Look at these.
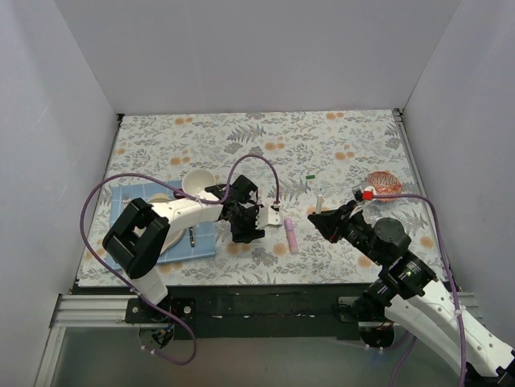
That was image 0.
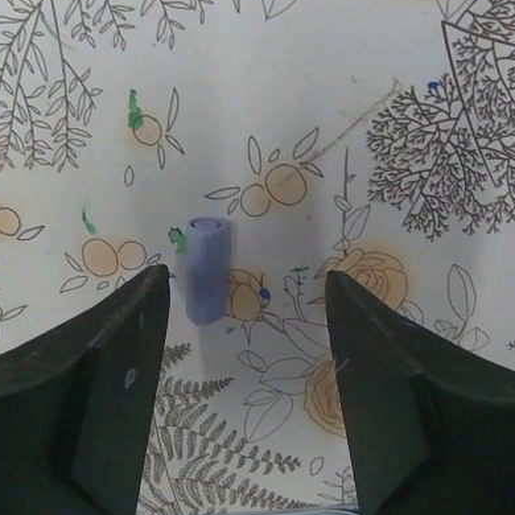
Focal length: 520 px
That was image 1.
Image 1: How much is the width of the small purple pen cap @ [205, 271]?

Approx. 0.015 meters

